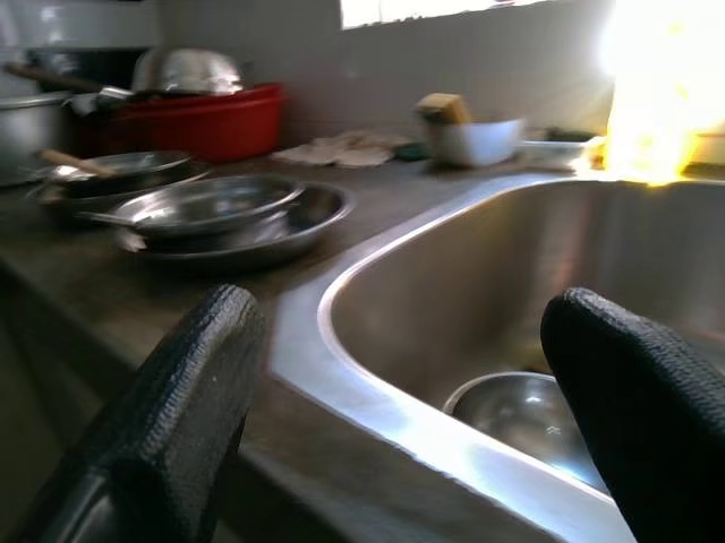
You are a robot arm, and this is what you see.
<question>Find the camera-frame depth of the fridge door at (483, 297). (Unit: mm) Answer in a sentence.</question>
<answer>The camera can't see the fridge door from here.</answer>
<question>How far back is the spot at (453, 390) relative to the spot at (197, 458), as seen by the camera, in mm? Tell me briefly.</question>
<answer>Approximately 391 mm.</answer>
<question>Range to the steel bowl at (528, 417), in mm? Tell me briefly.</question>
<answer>408 mm from the camera.</answer>
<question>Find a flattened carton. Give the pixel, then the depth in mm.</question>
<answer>I can't tell, because I don't see any flattened carton.</answer>
